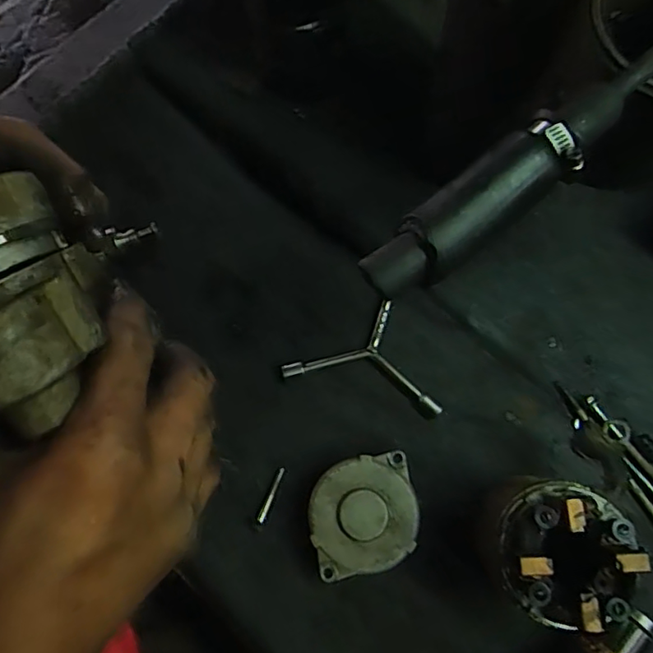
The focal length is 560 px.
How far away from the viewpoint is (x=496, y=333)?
45.6 cm

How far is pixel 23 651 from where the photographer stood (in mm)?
166

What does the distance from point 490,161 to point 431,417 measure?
25.3cm

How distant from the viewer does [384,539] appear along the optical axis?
0.387 meters

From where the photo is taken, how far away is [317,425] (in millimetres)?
442

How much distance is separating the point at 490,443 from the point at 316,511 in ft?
0.464

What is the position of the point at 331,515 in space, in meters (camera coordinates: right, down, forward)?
(0.003, 0.132, 0.394)

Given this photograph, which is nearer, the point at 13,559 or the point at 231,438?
the point at 13,559

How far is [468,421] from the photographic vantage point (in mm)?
436

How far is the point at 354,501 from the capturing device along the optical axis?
39.2 centimetres

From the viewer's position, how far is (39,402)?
0.184 metres

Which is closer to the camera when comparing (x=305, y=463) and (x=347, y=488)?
(x=347, y=488)

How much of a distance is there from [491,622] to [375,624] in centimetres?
8.0

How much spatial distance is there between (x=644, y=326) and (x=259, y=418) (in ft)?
1.049

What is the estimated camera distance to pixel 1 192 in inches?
8.93

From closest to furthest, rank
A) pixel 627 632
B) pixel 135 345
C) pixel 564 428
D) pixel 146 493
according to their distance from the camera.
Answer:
pixel 146 493, pixel 135 345, pixel 627 632, pixel 564 428

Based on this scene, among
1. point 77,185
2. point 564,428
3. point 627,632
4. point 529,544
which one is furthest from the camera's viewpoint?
point 564,428

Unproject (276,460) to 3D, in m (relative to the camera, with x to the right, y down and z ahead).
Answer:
(-0.039, 0.104, 0.437)

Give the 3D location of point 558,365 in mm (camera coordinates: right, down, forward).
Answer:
(184, 31, 446)

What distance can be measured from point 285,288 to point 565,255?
9.18 inches

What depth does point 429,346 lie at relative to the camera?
1.500ft

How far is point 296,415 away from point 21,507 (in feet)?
0.930

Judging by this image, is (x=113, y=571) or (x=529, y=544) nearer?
(x=113, y=571)
